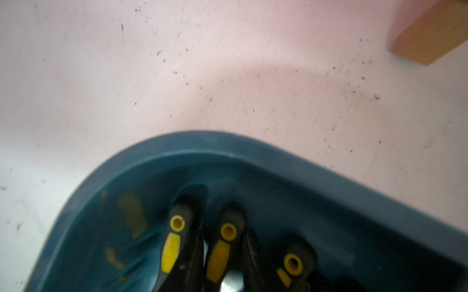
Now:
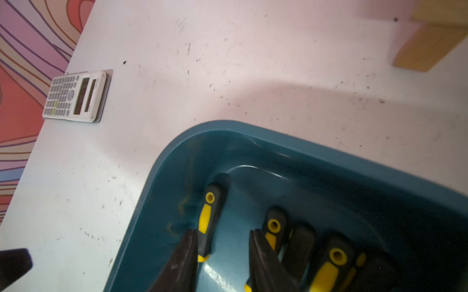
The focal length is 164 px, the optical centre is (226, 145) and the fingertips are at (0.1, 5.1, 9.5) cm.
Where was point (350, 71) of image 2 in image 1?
[345, 54]
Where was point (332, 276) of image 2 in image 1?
out of view
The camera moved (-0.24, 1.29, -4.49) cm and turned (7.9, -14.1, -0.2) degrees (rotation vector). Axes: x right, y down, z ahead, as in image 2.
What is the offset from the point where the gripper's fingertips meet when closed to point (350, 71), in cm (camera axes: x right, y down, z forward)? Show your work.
Same point in image 1: (345, 54)
Lens distortion: small
With the camera's turn undone = (345, 54) rotated by (-7.9, 14.1, 0.2) degrees = (409, 64)
Disparity in x = 409 - 350 = 59 px
Pixels from centre = 409 - 226 = 183 px
Depth = (focal length × move right - pixels from centre × move ahead) / disparity = (164 × (-0.24) - 183 × (-4.49)) / 59 = (-39.36 - (-821.67)) / 59 = 782.31 / 59 = 13.3 cm
Right of the camera ≈ 10.1 cm
Down from the camera ≈ -5.7 cm
Offset = (right, down, depth) - fingertips = (10.1, -5.7, 13.3) - (0.1, 5.1, 9.5) = (10.0, -10.8, 3.8) cm
Would closing now pinch that exact spot? no
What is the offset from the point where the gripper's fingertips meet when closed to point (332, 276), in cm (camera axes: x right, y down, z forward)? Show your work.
Same point in image 1: out of view, so can't triangulate
Depth ≈ 10.4 cm
Right of the camera ≈ 6.8 cm
Down from the camera ≈ 7.8 cm
Offset = (right, down, depth) - fingertips = (6.8, 7.8, 10.4) - (0.1, 5.1, 9.5) = (6.7, 2.7, 0.9) cm
Would closing now pinch that exact spot? no
